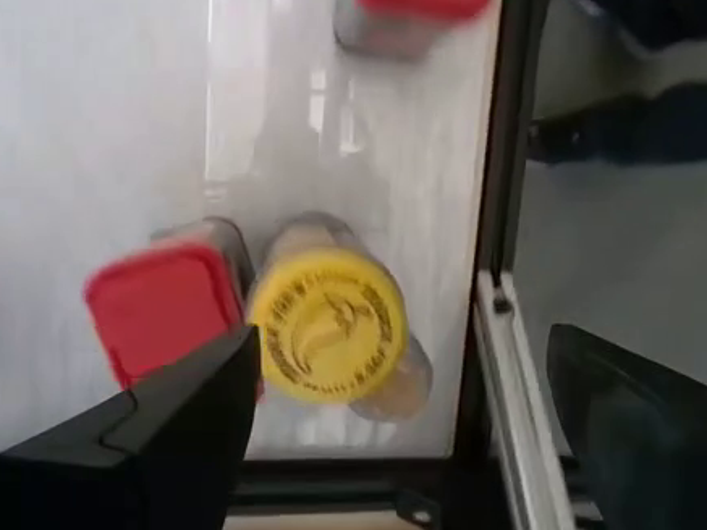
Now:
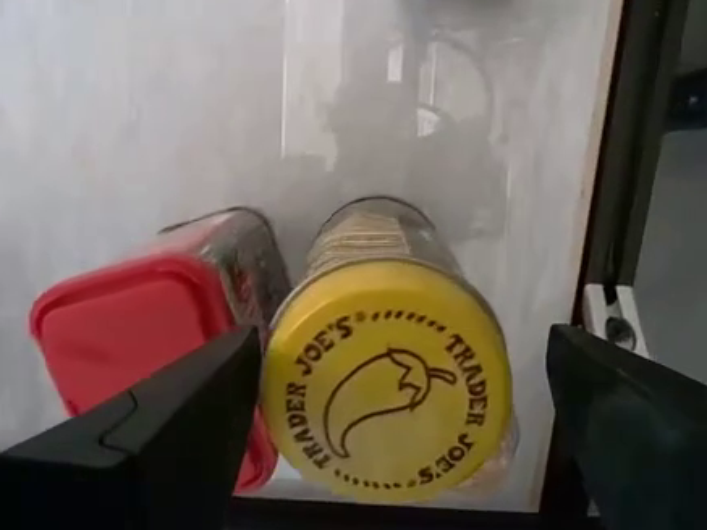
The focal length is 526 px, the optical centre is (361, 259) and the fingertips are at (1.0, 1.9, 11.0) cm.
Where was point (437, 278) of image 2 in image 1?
[354, 255]
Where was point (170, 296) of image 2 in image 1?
[194, 271]
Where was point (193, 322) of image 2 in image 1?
[209, 290]
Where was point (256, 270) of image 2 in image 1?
[235, 261]
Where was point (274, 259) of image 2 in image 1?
[243, 254]
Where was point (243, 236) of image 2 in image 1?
[226, 236]
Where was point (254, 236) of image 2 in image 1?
[230, 237]
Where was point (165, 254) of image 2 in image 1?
[186, 244]
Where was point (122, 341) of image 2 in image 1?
[157, 305]
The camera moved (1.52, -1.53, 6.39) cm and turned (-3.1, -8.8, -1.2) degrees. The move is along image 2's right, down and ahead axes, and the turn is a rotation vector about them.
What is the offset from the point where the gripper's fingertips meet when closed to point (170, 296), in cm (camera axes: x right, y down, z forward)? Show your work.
In image 1: (194, 271)
Lens distortion: small
Without the rotation = (194, 271) rotated by (3.1, 8.8, 1.2) degrees = (279, 240)
Parallax in x = 279 - 170 = 109 px
Pixels from centre = 279 - 361 = -82 px
Depth = (focal length * move right - pixels from centre * move ahead) / parallax = (526 * 1.52 - (-82) * 6.39) / 109 = (799.52 - (-523.98)) / 109 = 1323.5 / 109 = 12.1 cm
Right of the camera = (x - centre x) * depth / focal length = (170 - 361) * 12.1 / 526 = -4.4 cm
Down from the camera = (y - centre y) * depth / focal length = (296 - 259) * 12.1 / 526 = 0.9 cm
Offset = (right, down, depth) - fingertips = (-4.4, 0.9, 12.1) - (1.0, 1.9, 11.0) = (-5.4, -1.0, 1.1) cm
Is that point where the fingertips would close? no
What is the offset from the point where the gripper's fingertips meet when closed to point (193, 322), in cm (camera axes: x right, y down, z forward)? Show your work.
In image 1: (209, 290)
Lens distortion: small
Without the rotation = (209, 290) rotated by (3.1, 8.8, 1.2) degrees = (293, 259)
Parallax in x = 293 - 193 = 100 px
Pixels from centre = 293 - 361 = -68 px
Depth = (focal length * move right - pixels from centre * move ahead) / parallax = (526 * 1.52 - (-68) * 6.39) / 100 = (799.52 - (-434.52)) / 100 = 1234.04 / 100 = 12.3 cm
Right of the camera = (x - centre x) * depth / focal length = (193 - 361) * 12.3 / 526 = -3.9 cm
Down from the camera = (y - centre y) * depth / focal length = (322 - 259) * 12.3 / 526 = 1.5 cm
Offset = (right, down, depth) - fingertips = (-3.9, 1.5, 12.3) - (1.0, 1.9, 11.0) = (-4.9, -0.4, 1.3) cm
Is that point where the fingertips would close? maybe
